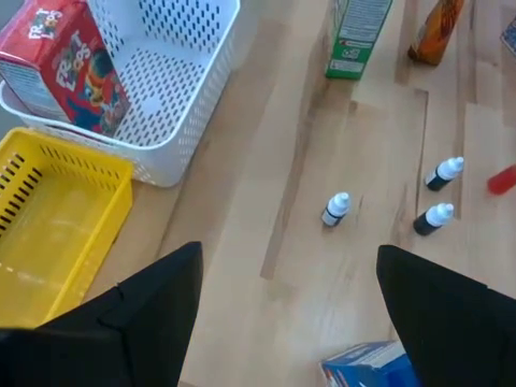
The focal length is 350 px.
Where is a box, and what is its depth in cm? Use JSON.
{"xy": [47, 54], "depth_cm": 23.4}
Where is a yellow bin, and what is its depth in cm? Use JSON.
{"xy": [10, 254], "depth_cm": 29.7}
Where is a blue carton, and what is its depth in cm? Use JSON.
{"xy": [372, 366], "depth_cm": 18.2}
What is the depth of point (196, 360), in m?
0.27
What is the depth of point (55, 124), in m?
0.26
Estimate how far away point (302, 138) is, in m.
0.37
